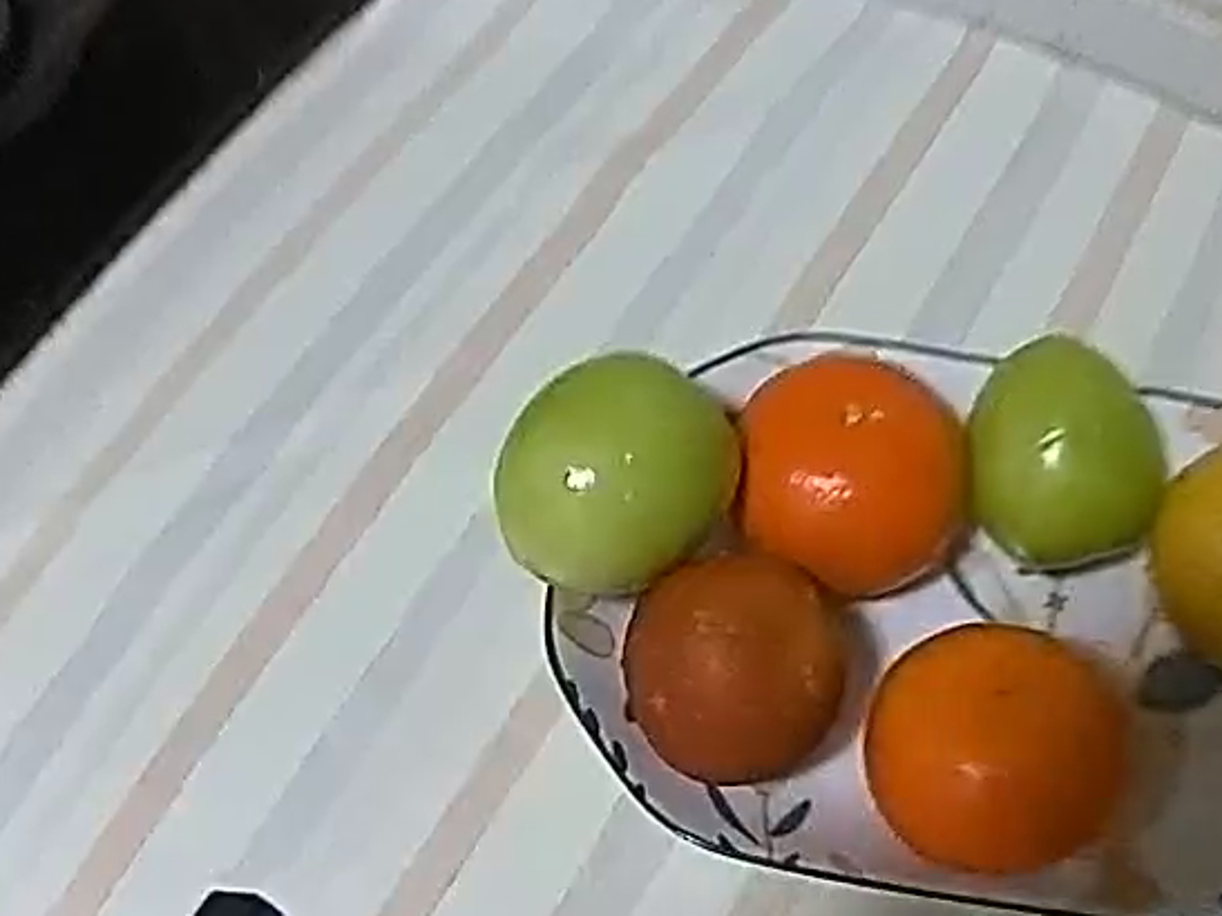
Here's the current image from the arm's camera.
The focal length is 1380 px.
Operator: What does the green apple at 624,456 measure across? A rough figure will do.
Robot: 2 in.
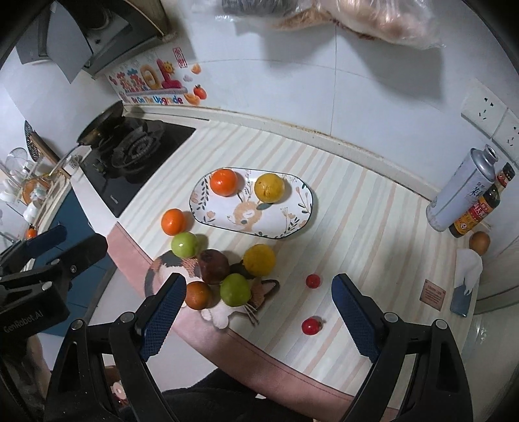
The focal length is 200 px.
Operator: What does the yellow fruit at 260,257 measure across? A rough figure will do.
Robot: 2 in.
